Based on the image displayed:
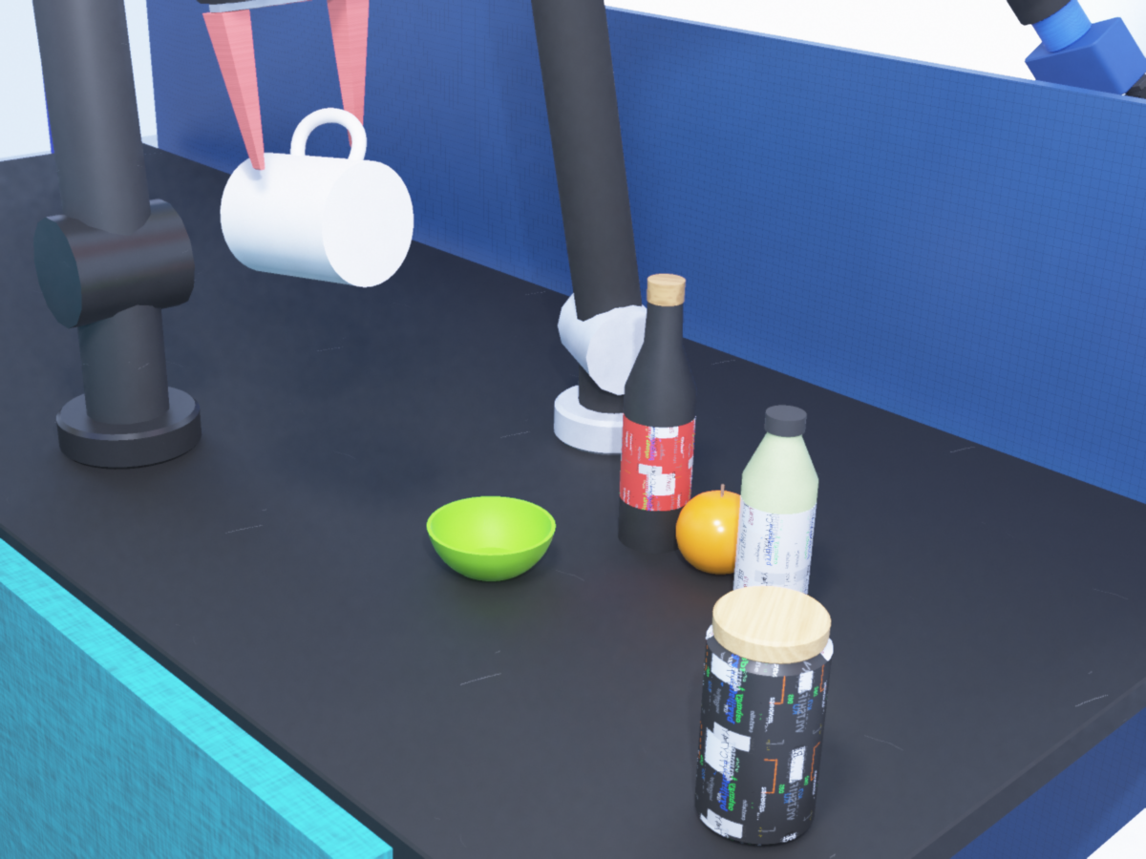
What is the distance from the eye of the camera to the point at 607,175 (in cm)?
137.0

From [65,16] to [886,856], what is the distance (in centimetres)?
93.3

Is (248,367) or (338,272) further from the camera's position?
(248,367)

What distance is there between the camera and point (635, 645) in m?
1.148

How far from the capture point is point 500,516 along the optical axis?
128.4cm

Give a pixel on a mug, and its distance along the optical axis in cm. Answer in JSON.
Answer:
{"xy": [319, 212], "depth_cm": 103.7}

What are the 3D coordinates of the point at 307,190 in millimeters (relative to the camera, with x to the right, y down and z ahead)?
(-183, -164, 1050)

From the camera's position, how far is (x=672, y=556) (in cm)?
127.9

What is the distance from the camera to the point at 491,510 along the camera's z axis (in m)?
1.284

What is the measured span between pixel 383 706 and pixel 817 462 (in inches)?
22.19

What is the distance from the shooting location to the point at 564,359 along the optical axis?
5.567 feet

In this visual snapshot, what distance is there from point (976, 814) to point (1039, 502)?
479mm

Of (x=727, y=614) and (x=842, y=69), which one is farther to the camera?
(x=842, y=69)

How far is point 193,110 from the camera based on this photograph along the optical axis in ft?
8.281

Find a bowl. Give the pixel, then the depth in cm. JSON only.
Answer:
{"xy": [491, 535], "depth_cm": 128.1}

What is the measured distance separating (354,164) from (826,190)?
2.344 ft

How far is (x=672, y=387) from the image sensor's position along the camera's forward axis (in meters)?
1.229

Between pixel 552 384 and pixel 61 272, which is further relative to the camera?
pixel 552 384

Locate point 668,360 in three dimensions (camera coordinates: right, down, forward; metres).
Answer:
(0.077, -0.056, 1.227)
